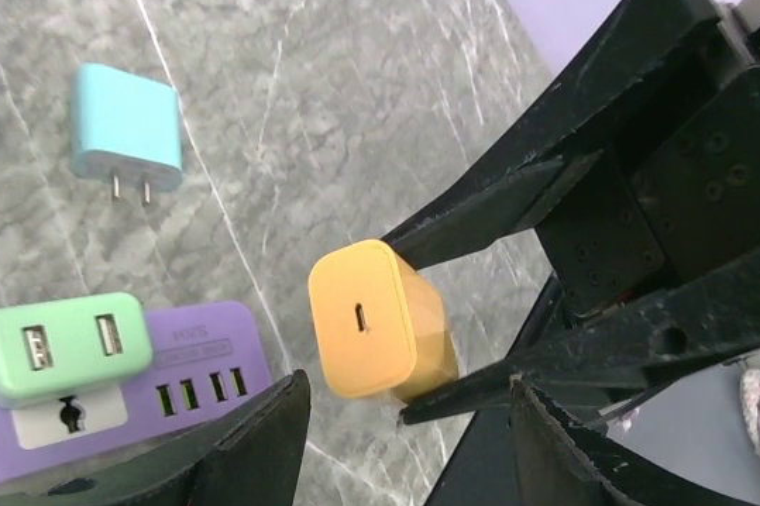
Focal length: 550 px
Q: Would the horizontal pixel coordinate of the centre be smaller than that of the purple power strip at (207,347)?
A: no
B: yes
A: A: no
Q: Would swinging the camera right bring the purple power strip at (207,347) closer to the middle of the image?
A: yes
B: no
A: B: no
